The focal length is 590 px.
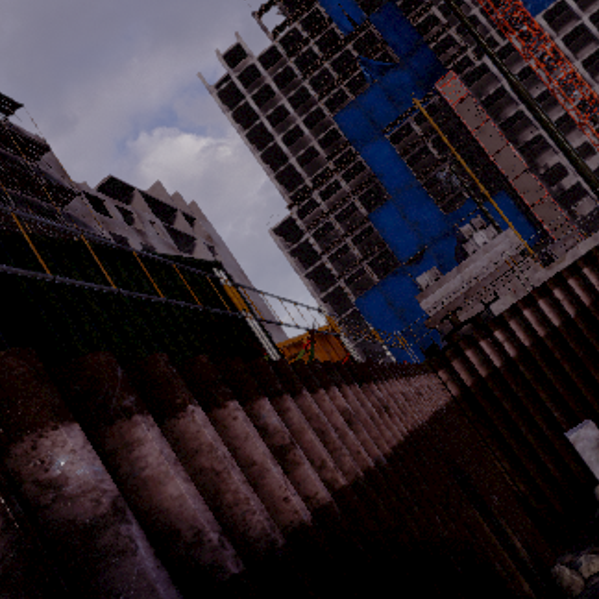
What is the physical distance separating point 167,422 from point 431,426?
7.67 m

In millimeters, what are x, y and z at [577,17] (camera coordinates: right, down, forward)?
(35437, -35120, 74973)

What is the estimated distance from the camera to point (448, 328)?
20.0 metres

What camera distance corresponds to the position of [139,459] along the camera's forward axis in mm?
2668

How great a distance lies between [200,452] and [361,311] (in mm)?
74663

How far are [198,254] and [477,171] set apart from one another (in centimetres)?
3659

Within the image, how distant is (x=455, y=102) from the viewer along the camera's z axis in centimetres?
7530

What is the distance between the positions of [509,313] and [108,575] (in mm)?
16076

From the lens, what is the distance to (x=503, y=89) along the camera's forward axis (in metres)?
78.5

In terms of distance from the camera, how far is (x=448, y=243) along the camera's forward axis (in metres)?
74.7

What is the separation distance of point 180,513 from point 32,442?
712 millimetres

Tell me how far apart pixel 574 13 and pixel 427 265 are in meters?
38.9

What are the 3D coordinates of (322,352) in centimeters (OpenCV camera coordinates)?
(56, 118, 1260)

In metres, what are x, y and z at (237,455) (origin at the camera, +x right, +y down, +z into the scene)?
(-0.35, 0.95, 3.54)

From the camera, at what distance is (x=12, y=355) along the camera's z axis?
2383mm

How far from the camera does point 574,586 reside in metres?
10.6

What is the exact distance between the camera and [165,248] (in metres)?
55.8

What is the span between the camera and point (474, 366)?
16734 mm
